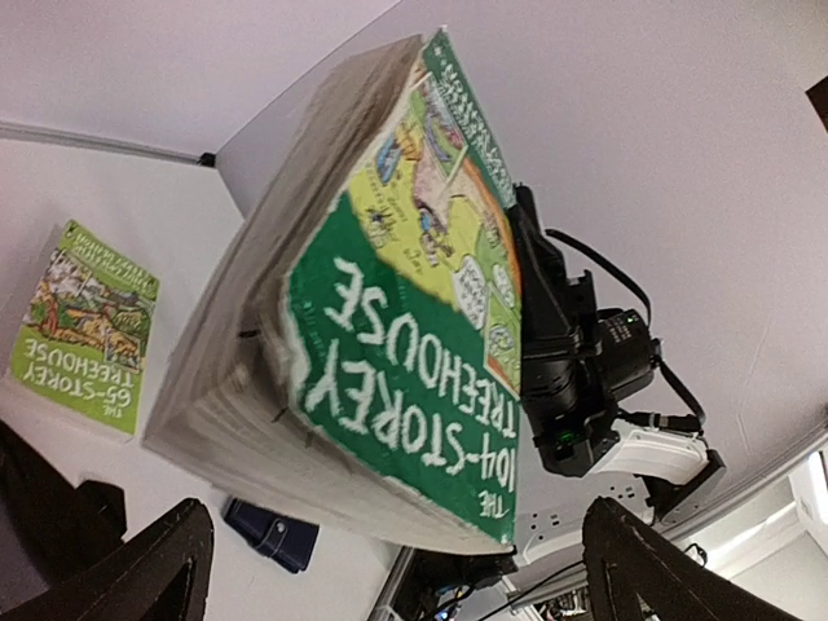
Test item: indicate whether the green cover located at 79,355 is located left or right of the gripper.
left
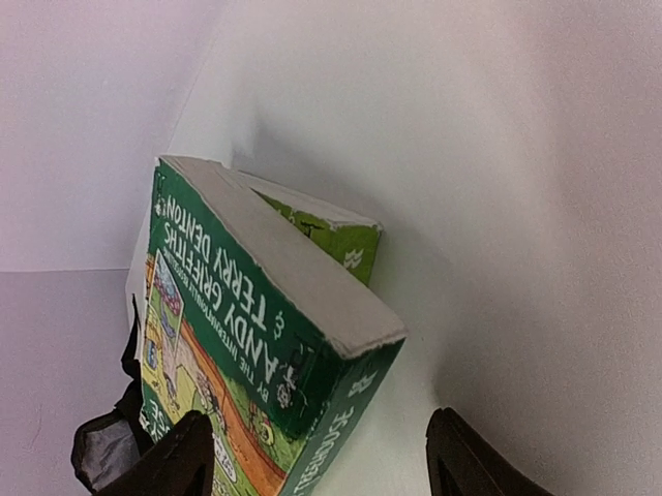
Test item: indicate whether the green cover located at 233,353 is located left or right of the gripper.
left
